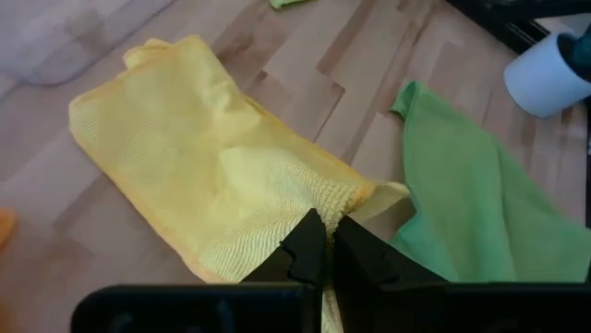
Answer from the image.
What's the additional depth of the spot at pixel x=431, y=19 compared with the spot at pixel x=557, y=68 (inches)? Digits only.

2.3

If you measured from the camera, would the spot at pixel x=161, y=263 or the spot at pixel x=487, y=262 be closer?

spot at pixel x=161, y=263

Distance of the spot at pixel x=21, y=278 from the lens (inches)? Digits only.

7.7

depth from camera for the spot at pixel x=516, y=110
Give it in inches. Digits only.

16.8

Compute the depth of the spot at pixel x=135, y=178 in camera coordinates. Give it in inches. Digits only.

9.1

